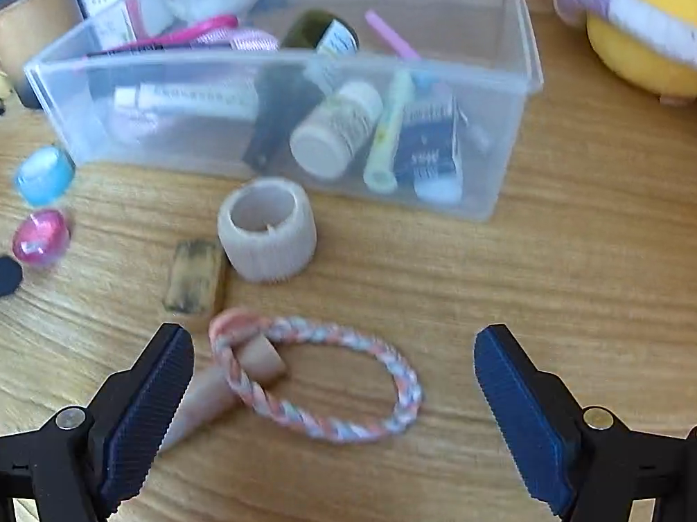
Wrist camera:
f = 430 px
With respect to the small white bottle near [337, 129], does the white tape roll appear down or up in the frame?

down

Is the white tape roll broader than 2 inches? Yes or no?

no

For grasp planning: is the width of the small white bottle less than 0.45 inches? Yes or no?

no

